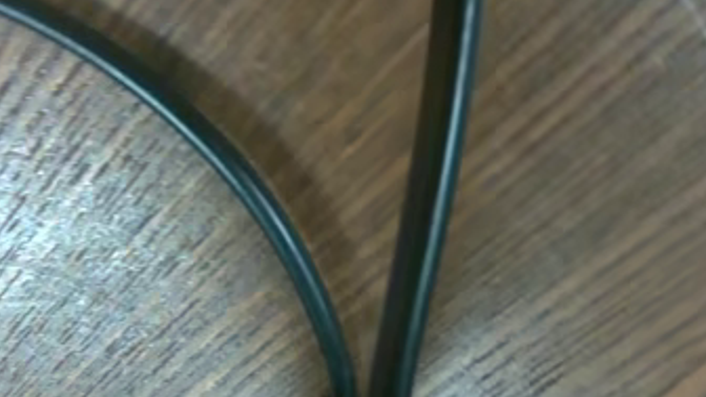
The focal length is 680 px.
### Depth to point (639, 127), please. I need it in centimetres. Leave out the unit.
7.7

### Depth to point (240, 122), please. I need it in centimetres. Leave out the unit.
7.7

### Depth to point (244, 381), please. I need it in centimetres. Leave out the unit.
9.3

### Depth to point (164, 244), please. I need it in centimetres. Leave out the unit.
8.4

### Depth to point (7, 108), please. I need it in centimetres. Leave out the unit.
7.7

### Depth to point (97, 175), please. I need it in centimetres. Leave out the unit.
8.1

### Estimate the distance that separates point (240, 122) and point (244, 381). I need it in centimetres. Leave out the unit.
3.7

